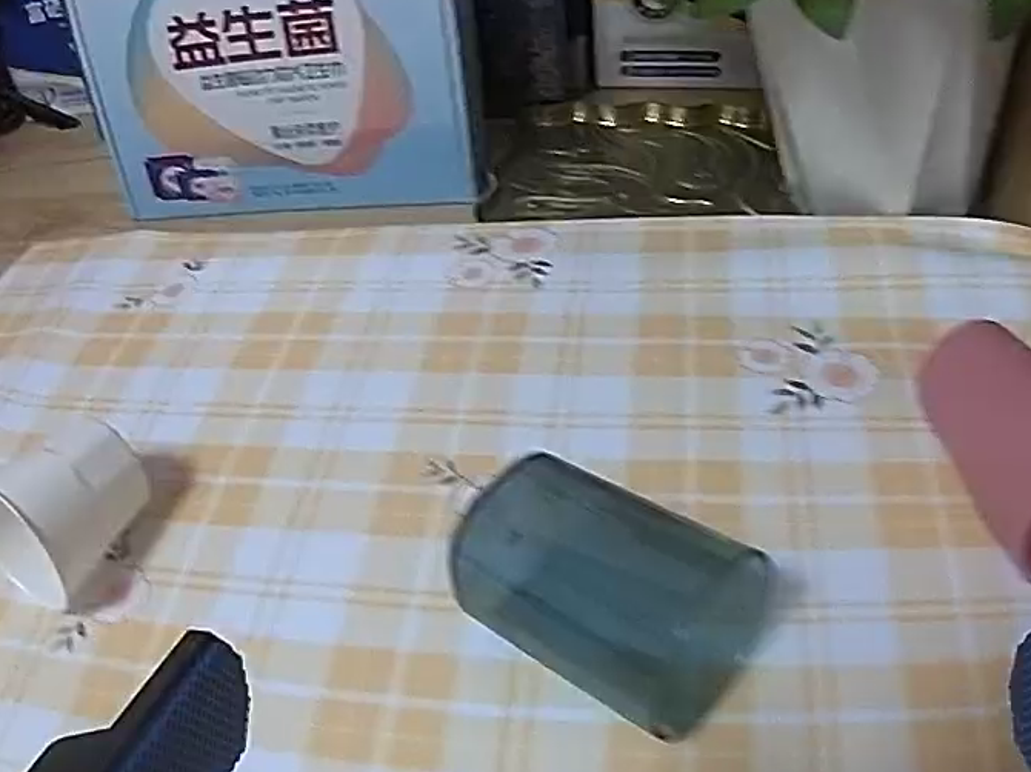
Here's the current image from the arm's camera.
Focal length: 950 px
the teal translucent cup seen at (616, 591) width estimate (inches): 2.5
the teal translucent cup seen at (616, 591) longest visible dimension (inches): 4.3
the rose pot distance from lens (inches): 19.5
